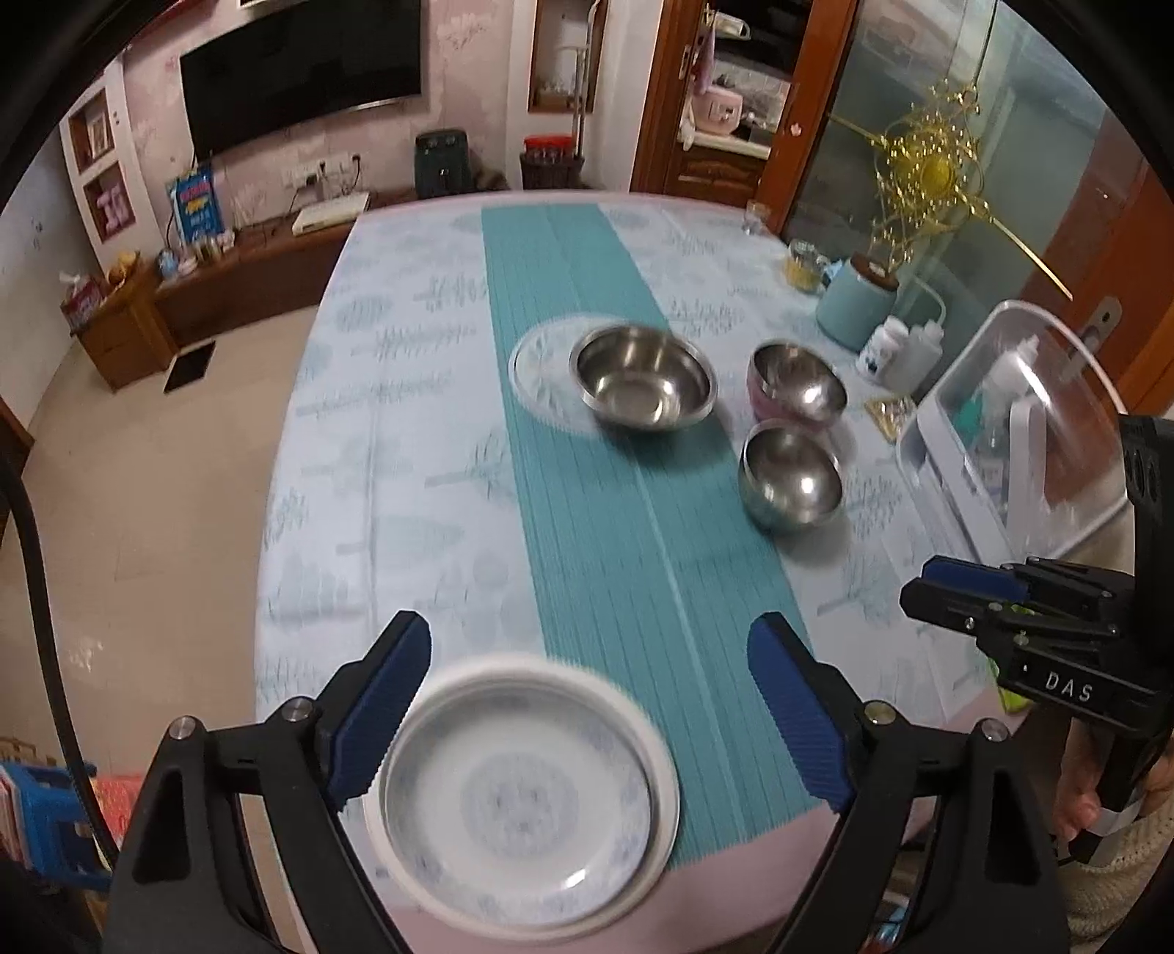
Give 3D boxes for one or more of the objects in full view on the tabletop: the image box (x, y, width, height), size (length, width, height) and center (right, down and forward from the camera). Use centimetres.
small stainless steel bowl: [739, 420, 104, 114], [11.3, 11.2, 6.0], [19.3, 1.1, 40.9] cm
small stainless steel bowl: [570, 325, 147, 107], [14.1, 12.4, 4.2], [5.8, -10.4, 47.9] cm

